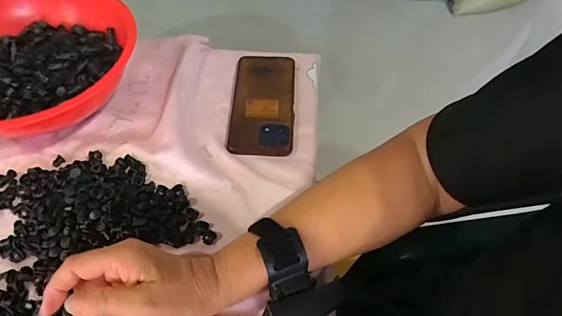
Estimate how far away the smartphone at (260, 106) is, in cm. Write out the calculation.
Edges: (265, 56), (258, 155)
Real size across the line of sight ≈ 12.6 cm
Size in pixels = √((265 - 258)² + (155 - 56)²) = 99 px
Focal length ≈ 370 px
Distance from the camera = focal length × real size / size in pixels = 370 × 12.6 / 99 = 47.1 cm
